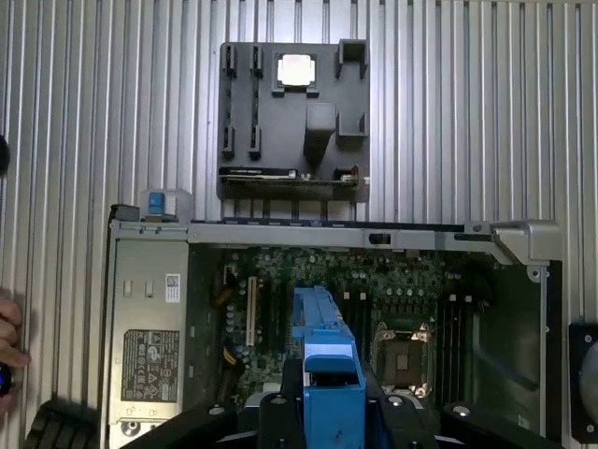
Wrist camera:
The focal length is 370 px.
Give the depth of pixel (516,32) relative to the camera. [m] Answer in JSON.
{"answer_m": 0.516}
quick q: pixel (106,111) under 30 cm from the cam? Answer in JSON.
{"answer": false}
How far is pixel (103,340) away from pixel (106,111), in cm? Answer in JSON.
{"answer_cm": 32.8}
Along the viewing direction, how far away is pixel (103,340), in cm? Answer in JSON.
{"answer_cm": 32.5}
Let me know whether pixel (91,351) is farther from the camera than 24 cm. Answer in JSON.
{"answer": true}
